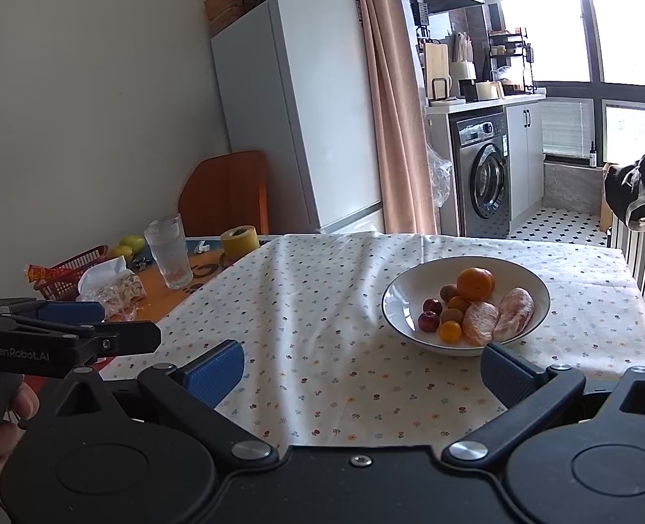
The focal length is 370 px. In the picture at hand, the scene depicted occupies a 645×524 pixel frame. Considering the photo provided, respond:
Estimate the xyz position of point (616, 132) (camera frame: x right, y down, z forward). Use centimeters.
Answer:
(209.9, -94.5, 191.9)

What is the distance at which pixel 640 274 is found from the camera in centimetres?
95.8

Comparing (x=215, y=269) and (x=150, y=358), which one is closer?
(x=150, y=358)

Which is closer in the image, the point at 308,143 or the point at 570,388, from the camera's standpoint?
the point at 570,388

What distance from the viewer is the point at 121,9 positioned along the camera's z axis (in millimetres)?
1088

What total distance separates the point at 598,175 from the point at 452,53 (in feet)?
4.59

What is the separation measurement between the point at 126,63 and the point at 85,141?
350 millimetres

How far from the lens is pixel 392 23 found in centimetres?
120.5

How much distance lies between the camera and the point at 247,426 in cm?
35.1

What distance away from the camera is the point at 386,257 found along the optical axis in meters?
0.64

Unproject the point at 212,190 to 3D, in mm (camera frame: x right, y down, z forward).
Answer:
(-448, -285, 1440)

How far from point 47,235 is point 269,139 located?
3.122 feet

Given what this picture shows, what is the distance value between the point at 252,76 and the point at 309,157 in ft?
1.33

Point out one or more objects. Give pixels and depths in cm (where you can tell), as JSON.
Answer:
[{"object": "glass", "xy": [167, 250]}, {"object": "bowl", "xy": [466, 305], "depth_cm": 42.3}]

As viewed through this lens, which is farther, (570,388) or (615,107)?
(615,107)

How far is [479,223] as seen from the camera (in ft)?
6.29

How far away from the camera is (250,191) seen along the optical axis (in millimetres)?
1319

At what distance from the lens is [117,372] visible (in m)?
0.47
